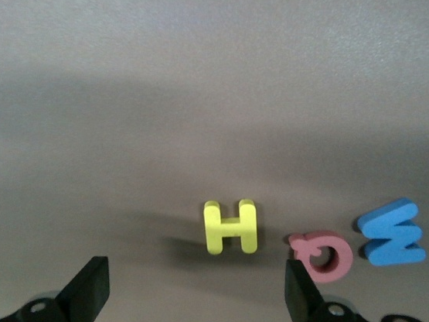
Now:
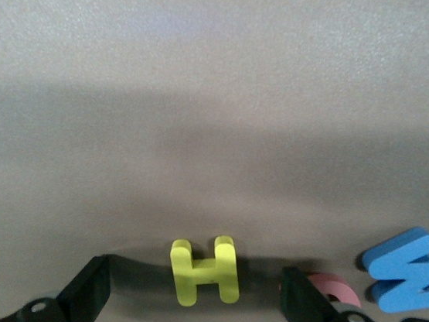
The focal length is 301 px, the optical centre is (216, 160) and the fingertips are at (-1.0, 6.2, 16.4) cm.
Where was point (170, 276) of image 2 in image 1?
[201, 230]
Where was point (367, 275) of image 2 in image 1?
[361, 235]
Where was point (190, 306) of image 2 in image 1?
[217, 255]
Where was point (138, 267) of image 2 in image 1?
[175, 221]
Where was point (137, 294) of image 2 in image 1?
[172, 244]
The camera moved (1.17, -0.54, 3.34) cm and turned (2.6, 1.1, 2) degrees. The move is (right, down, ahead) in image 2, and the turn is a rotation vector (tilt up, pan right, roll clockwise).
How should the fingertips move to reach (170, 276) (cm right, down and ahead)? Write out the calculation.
Same point in image 1: (201, 230)
Lens distortion: small
Without the rotation = (201, 230) rotated by (-2.6, -1.1, -2) degrees = (198, 245)
Parallax in y = 245 - 276 = -31 px
Pixels from centre = 245 - 160 = 85 px
Depth = (focal length * move down - pixels from centre * move ahead) / parallax = (301 * (-0.54) - 85 * 3.34) / (-31) = (-162.54 - 283.9) / (-31) = -446.44 / (-31) = 14.4 cm
Right of the camera = (x - centre x) * depth / focal length = (170 - 216) * 14.4 / 301 = -2.2 cm
Down from the camera = (y - centre y) * depth / focal length = (276 - 160) * 14.4 / 301 = 5.5 cm
Offset = (right, down, depth) - fingertips = (-2.2, 5.5, 14.4) - (-1.0, 6.2, 16.4) = (-1.2, -0.7, -2.0) cm
Is that point where the fingertips would close? yes
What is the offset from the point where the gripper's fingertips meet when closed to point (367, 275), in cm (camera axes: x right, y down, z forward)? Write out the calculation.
Same point in image 1: (361, 235)
Lens distortion: small
Without the rotation = (361, 235) rotated by (-2.6, -1.1, -2) degrees = (358, 244)
Parallax in y = 244 - 275 = -31 px
Pixels from centre = 244 - 160 = 84 px
Depth = (focal length * move down - pixels from centre * move ahead) / parallax = (301 * (-0.54) - 84 * 3.34) / (-31) = (-162.54 - 280.56) / (-31) = -443.1 / (-31) = 14.3 cm
Right of the camera = (x - centre x) * depth / focal length = (367 - 216) * 14.3 / 301 = 7.2 cm
Down from the camera = (y - centre y) * depth / focal length = (275 - 160) * 14.3 / 301 = 5.5 cm
Offset = (right, down, depth) - fingertips = (7.2, 5.5, 14.3) - (-1.0, 6.2, 16.4) = (8.2, -0.7, -2.1) cm
Is that point where the fingertips would close? no
